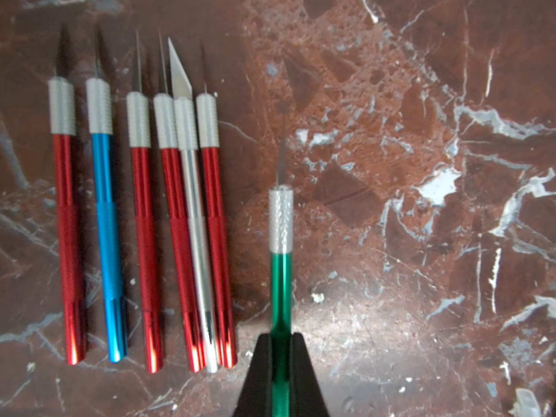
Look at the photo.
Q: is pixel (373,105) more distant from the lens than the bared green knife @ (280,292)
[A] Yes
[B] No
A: A
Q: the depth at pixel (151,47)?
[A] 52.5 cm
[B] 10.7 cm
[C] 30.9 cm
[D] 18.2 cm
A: B
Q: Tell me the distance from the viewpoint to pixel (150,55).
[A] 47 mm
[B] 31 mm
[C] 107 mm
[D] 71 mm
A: C
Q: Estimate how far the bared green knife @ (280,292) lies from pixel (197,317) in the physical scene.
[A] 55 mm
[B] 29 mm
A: A
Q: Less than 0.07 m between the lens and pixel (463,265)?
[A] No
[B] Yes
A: A
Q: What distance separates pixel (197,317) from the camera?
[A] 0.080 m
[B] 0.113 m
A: B
